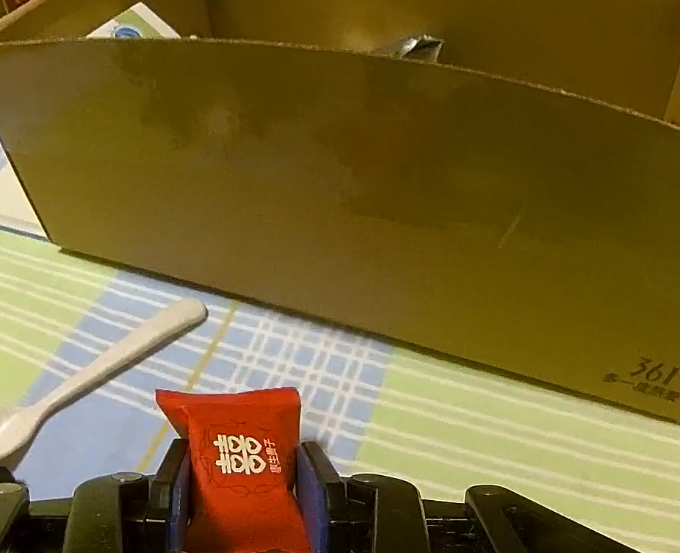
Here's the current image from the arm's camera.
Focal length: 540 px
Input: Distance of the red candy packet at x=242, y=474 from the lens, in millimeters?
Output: Looks like 129 mm.
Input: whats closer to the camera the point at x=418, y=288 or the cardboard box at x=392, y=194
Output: The cardboard box at x=392, y=194 is closer to the camera.
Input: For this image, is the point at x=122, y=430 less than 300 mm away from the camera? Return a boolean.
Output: true
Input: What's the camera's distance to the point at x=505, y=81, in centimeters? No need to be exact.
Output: Its depth is about 14 cm.
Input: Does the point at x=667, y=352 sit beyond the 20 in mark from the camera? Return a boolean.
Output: false
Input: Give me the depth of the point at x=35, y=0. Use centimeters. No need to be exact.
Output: 21 cm or so.
